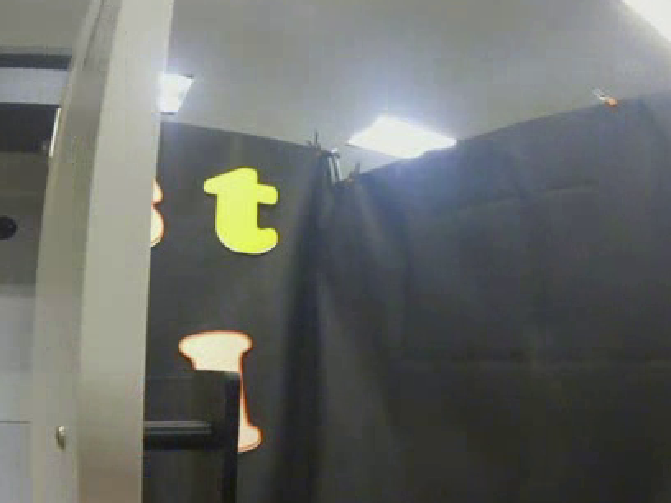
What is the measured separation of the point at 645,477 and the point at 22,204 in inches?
42.02

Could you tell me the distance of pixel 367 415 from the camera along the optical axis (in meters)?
1.165

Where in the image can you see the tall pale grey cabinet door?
(97, 337)

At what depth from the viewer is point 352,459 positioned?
114.1 cm

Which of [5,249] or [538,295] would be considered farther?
[538,295]

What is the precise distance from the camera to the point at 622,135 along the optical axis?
35.17 inches

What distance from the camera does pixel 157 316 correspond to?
1.204m

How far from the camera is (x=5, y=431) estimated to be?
59.6 cm

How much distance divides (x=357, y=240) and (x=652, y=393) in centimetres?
83.5

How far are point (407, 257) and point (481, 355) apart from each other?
1.096ft

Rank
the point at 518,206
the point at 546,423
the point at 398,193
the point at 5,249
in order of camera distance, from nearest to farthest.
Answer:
the point at 5,249 → the point at 546,423 → the point at 518,206 → the point at 398,193

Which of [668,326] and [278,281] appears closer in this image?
[668,326]

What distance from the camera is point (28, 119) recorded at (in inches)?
21.15

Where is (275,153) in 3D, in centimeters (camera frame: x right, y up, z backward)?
(-16.0, 33.5, -156.6)

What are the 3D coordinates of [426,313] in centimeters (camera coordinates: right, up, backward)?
(19.6, -14.2, -114.6)

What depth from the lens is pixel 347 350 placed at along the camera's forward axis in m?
1.279

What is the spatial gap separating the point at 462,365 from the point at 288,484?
541mm

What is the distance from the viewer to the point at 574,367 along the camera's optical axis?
2.807 ft
